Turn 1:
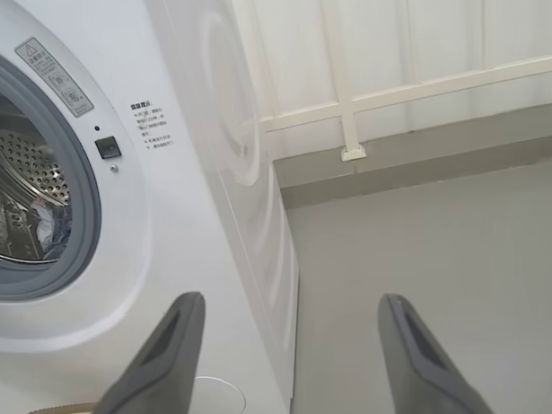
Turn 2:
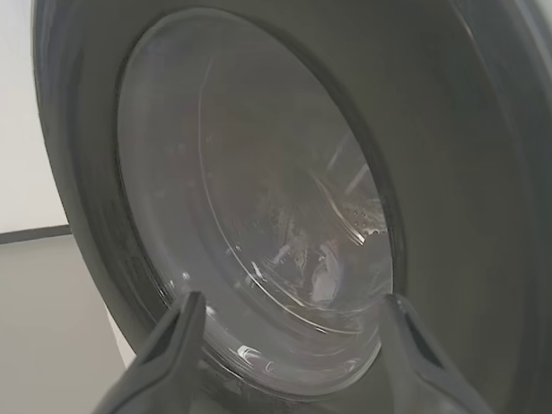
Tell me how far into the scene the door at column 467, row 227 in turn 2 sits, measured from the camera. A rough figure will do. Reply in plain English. Close to 18 centimetres.
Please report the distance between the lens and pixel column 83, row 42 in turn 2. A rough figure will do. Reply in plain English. Maybe 35 centimetres.
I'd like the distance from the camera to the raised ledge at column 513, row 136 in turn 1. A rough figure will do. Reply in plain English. It's about 124 centimetres away.
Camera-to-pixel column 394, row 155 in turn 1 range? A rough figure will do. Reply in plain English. Pixel column 394, row 155 in turn 1 sits about 134 centimetres away.
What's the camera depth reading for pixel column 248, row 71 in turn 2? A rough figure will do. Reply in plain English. I'd estimate 30 centimetres.
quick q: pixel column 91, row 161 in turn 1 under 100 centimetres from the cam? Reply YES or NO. YES.
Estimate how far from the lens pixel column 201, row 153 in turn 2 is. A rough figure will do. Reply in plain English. The camera is 39 centimetres from pixel column 201, row 153 in turn 2.
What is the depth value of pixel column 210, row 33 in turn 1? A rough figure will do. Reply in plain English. I'd estimate 61 centimetres.
